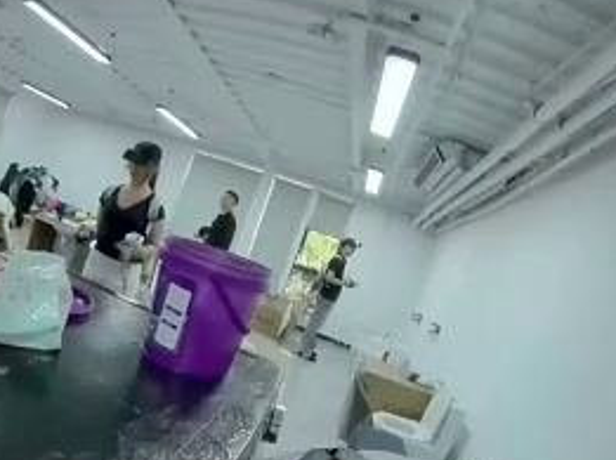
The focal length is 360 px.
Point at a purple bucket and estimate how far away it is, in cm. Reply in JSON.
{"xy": [208, 296], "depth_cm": 43.0}
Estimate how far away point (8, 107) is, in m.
3.628
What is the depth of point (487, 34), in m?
1.719
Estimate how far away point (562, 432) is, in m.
1.452
